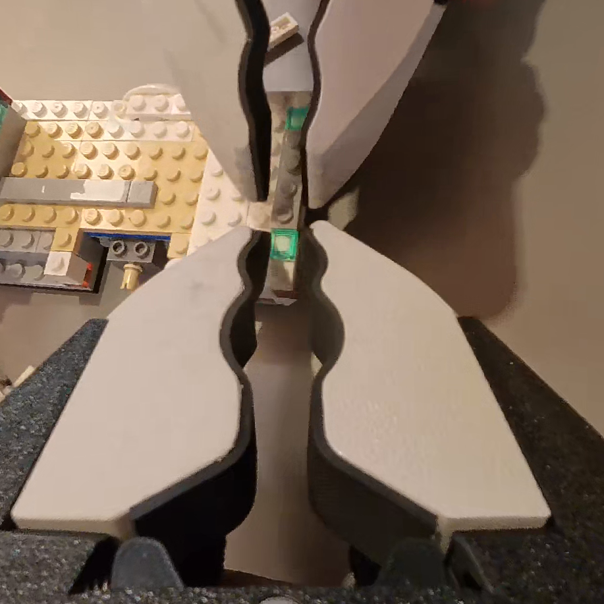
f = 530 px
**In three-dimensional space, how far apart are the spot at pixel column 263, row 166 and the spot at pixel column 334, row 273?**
approx 4.2 centimeters

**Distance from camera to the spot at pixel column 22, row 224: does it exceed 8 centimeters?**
yes

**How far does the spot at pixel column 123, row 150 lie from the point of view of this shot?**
It's roughly 17.1 centimeters from the lens.

